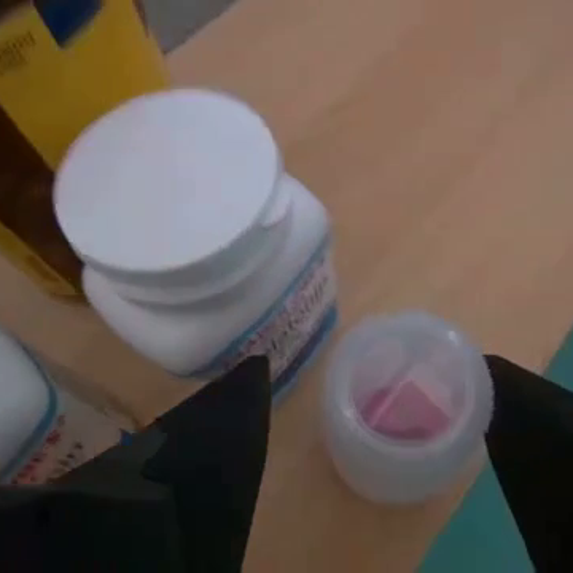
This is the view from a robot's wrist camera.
sideways move needed to align with the translucent round bottle near [406, 403]? Give it in centimeters.
=> 0.5 cm to the right
In the end effector frame, what up/down move lines me up with the white-capped bottle near [188, 239]? Give it in centimeters.
=> 3.5 cm up
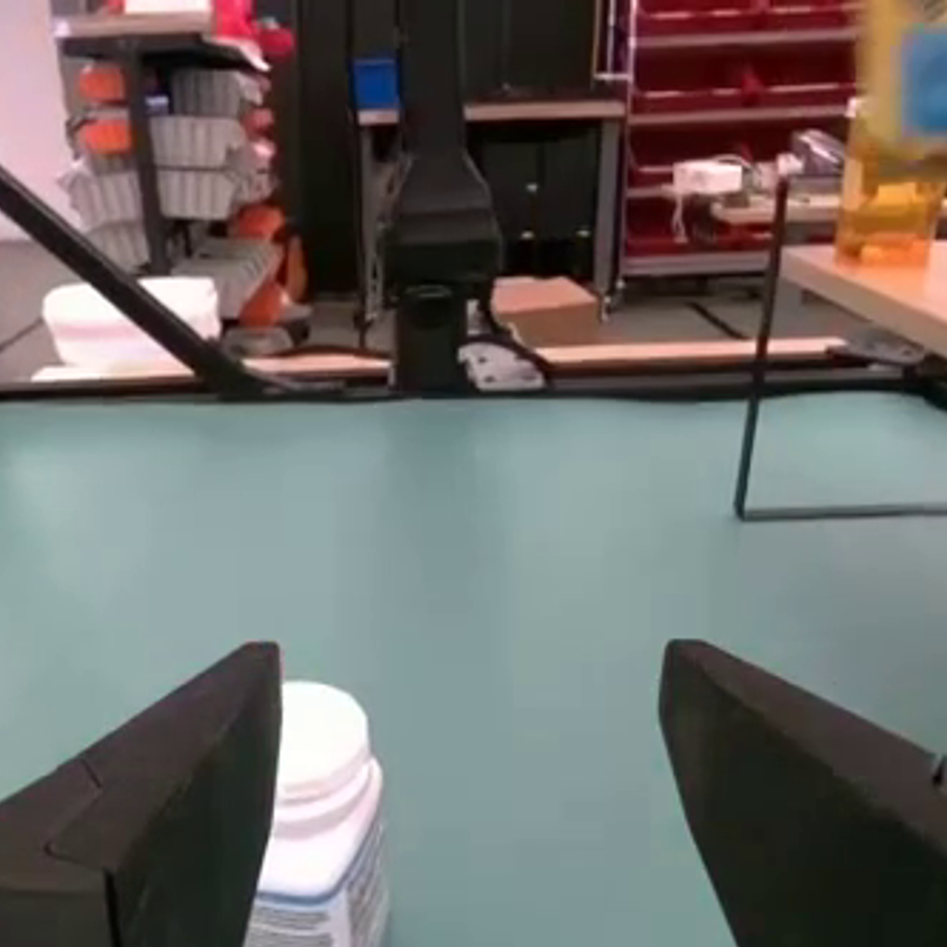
sideways move needed to align with the blue label near [312, 845]? Give it in centimeters.
=> 2.7 cm to the left
In the end effector frame, what up/down move lines me up with the blue label near [312, 845]? Give it in centimeters.
=> 9.8 cm down
